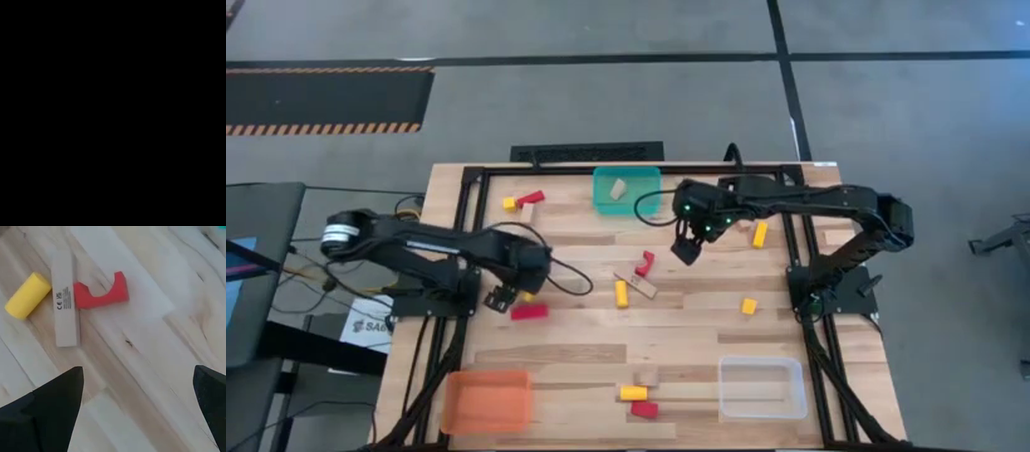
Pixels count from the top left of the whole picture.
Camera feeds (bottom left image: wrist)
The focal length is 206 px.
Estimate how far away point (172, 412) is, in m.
0.260
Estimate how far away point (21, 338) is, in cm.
29.5
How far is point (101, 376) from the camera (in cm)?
27.5
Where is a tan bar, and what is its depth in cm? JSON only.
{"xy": [65, 296], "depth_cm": 26.4}
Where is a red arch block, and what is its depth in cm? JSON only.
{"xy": [101, 302], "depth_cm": 24.5}
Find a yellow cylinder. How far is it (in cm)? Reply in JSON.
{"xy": [28, 296], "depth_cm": 26.3}
